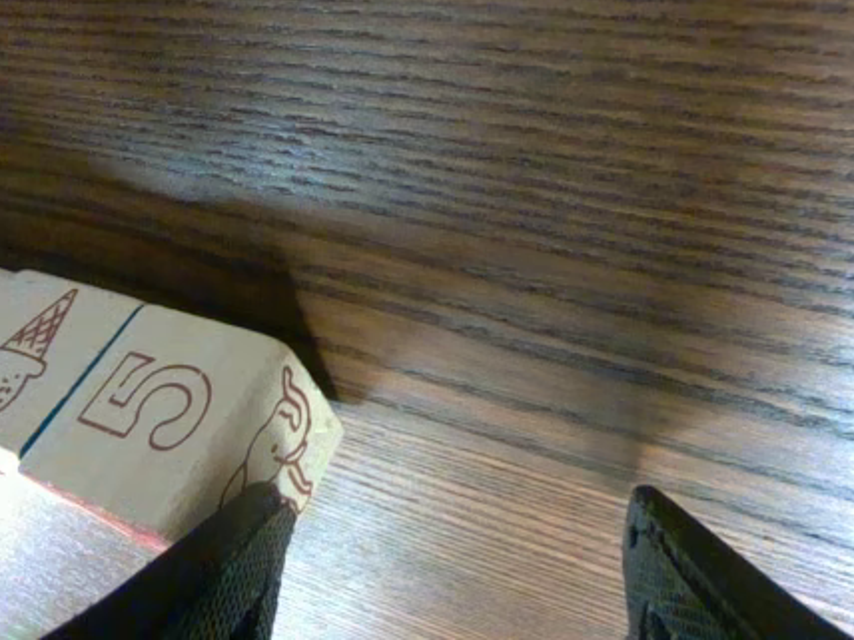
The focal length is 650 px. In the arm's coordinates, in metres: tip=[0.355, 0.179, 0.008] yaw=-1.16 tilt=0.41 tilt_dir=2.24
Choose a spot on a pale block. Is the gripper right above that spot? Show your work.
Pale block: at (196, 419)
Spot straight below the gripper: (489, 436)
Offset right in the image: about -0.036 m
Offset up in the image: about 0.013 m
Image right, in the arm's axes = (cos(yaw), sin(yaw)) = (cos(-1.16), sin(-1.16)) = (0.399, -0.917)
Image up, in the arm's axes = (-sin(yaw), cos(yaw)) = (0.917, 0.399)
Move = offset right * image right + offset up * image up = -0.036 * (0.399, -0.917) + 0.013 * (0.917, 0.399) = (-0.002, 0.038) m
New position = tip + move = (0.355, 0.179) + (-0.002, 0.038) = (0.353, 0.217) m
Length of the move = sqrt((-0.002)^2 + 0.038^2) = 0.038 m
Lined up (within 0.02 m)? 0.038 >= 0.02, so no
